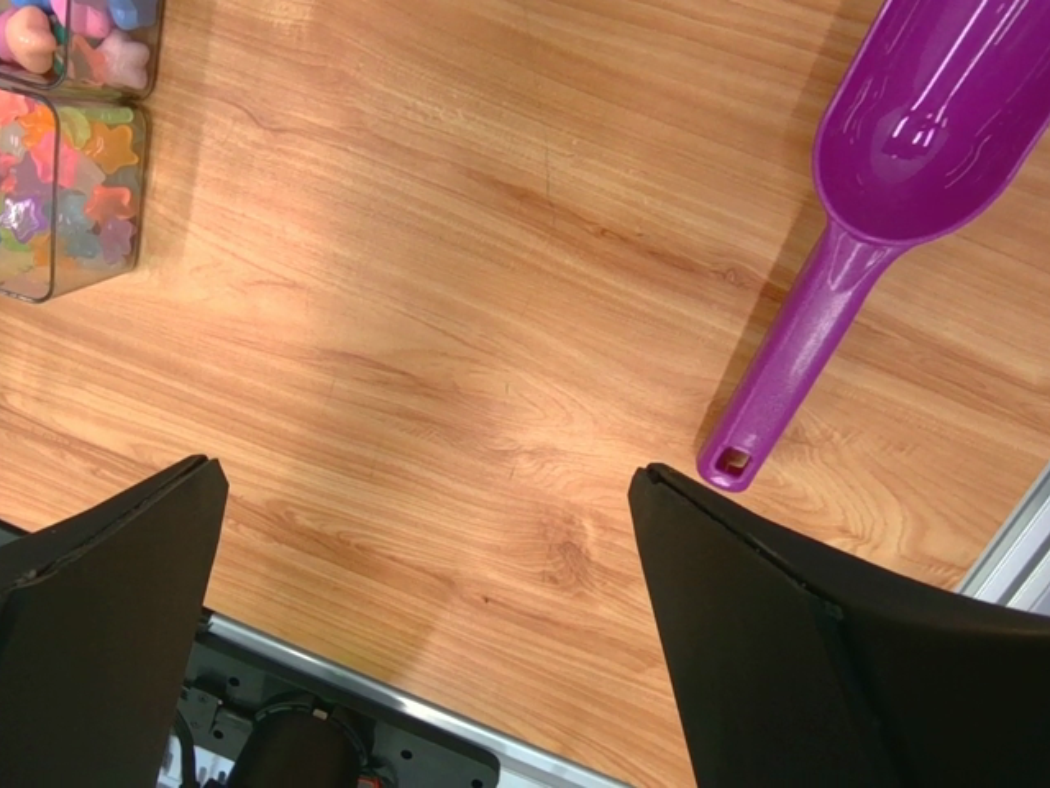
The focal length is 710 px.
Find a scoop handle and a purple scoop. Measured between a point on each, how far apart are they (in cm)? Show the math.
Scoop handle: pixel (847, 261), depth ≈ 23.7 cm
Purple scoop: pixel (968, 66), depth ≈ 22.3 cm
Offset across the image ≈ 6.7 cm
Depth offset = 23.7 - 22.3 = 1.4 cm
Total distance = √(offset across the image² + depth offset²) = √(6.7² + 1.4²) = 6.8 cm
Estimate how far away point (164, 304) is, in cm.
33.4
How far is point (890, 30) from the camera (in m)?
0.221
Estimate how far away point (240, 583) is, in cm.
37.4
